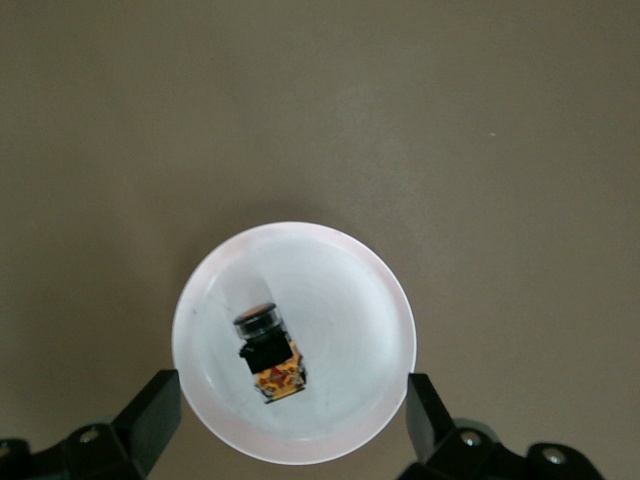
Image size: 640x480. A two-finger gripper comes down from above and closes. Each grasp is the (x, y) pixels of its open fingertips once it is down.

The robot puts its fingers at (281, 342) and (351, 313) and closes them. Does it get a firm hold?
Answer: No

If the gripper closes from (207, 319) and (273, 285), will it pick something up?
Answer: No

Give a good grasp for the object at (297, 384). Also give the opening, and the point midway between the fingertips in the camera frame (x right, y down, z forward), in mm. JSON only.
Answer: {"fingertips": [[237, 363], [305, 333]], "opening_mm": 59, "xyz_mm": [-40, 83, 300]}

